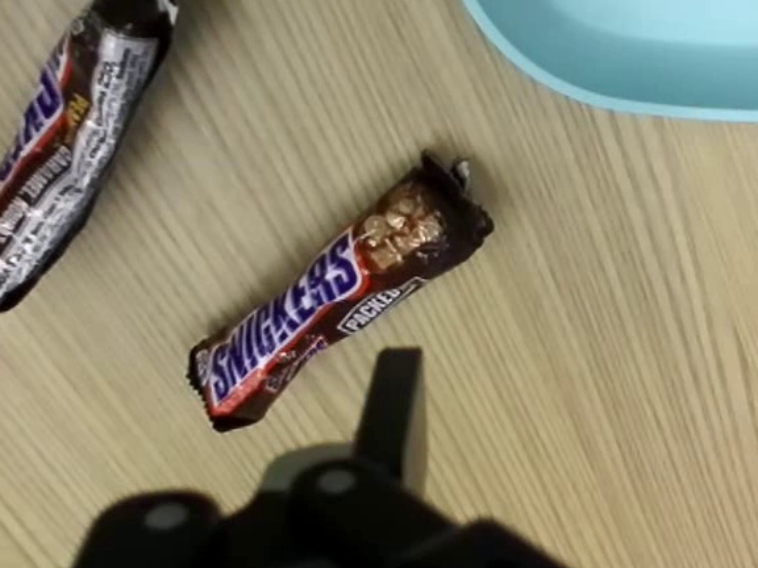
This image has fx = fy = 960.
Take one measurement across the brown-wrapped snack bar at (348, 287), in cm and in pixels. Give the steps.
Actual span: about 12.1 cm
Opposite edges: (205, 407), (466, 190)
Span in pixels = sqrt((466 - 205)^2 + (407 - 190)^2) = 339 px
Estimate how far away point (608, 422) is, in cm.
37.6
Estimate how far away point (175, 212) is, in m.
0.336
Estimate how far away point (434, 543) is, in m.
0.096
